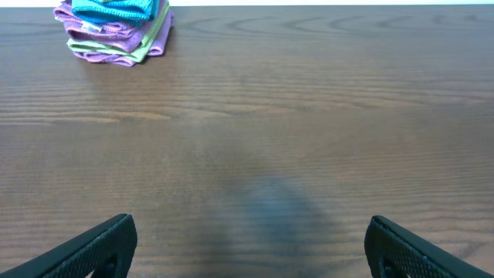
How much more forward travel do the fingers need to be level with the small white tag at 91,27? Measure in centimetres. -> Around 28.2 centimetres.
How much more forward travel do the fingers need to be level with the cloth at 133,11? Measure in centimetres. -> Around 28.7 centimetres.
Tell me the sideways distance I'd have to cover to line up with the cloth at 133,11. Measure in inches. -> 5.8 inches left.
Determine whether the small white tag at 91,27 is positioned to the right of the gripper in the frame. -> No.
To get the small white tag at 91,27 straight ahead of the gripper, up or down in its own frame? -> Up.
